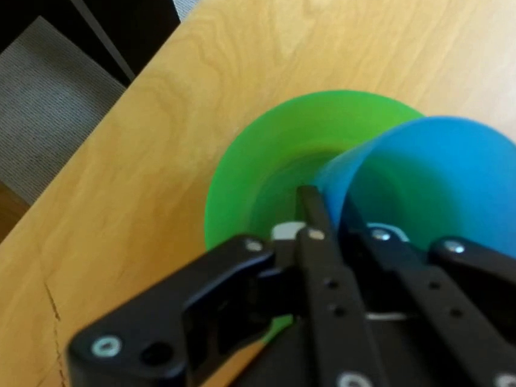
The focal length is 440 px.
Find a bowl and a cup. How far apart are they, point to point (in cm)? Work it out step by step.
Bowl: pixel (237, 175), depth ≈ 20.8 cm
Cup: pixel (490, 188), depth ≈ 17.1 cm
Difference in the image plane ≈ 9.8 cm
Depth difference = 20.8 - 17.1 = 3.7 cm
Total distance = sqrt(difference in the image plane^2 + depth difference^2) = sqrt(9.8^2 + 3.7^2) = 10.5 cm
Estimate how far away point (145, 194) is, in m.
0.24
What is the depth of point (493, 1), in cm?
25.4
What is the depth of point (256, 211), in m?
0.23
